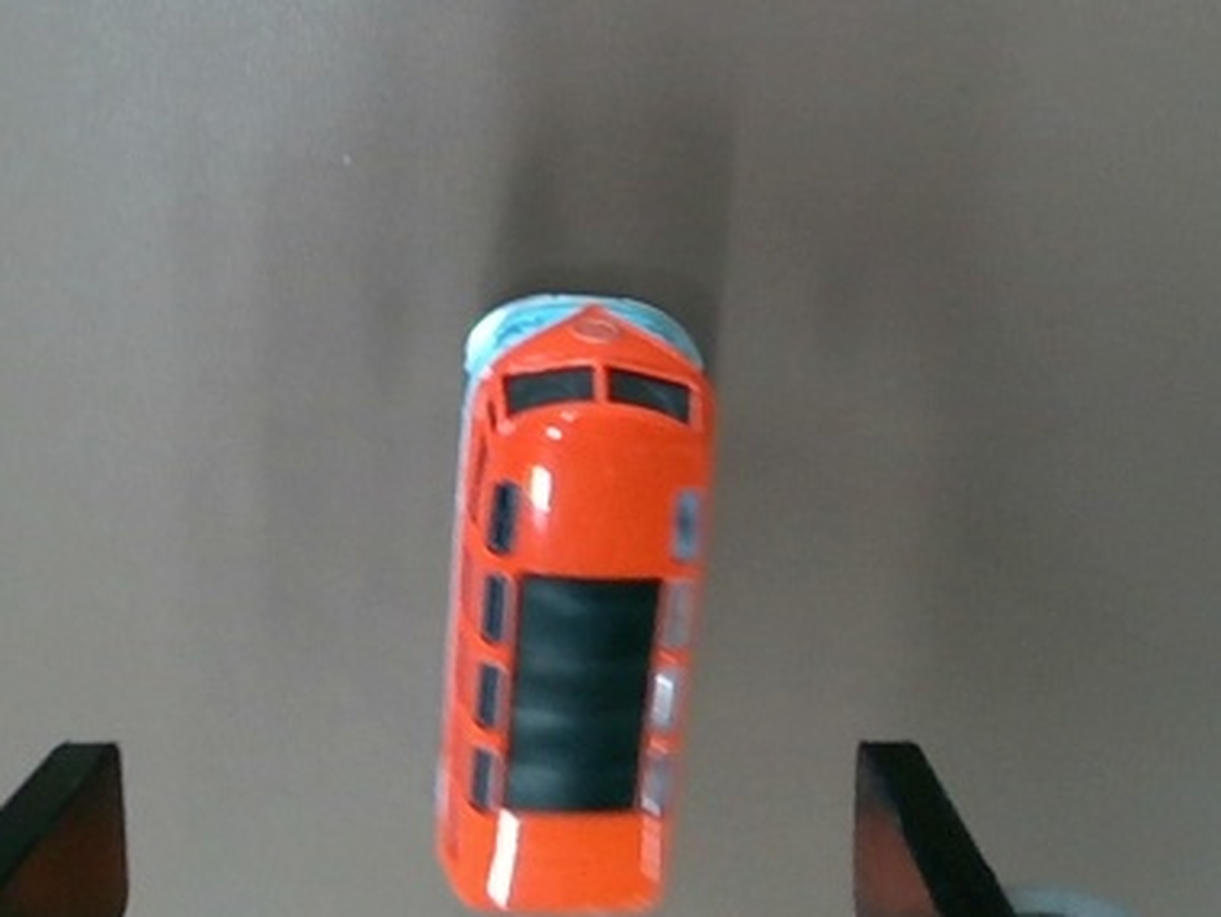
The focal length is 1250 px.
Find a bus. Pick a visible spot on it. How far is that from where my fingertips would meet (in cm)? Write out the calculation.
Where the fingertips would meet: at (492, 765), depth ≈ 16.4 cm
Bus: at (578, 620), depth ≈ 23.2 cm
Ahead = object depth - fingertip depth = 23.2 - 16.4 = 6.8 cm
Right of the fingertips ≈ 1.2 cm
Down from the fingertips ≈ -0.2 cm
Total distance = sqrt(ahead^2 + right^2 + down^2) = sqrt(6.8^2 + 1.2^2 + (-0.2)^2) = 6.9 cm
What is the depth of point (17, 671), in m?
0.28
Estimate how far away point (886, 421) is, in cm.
28.7
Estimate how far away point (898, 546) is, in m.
0.29
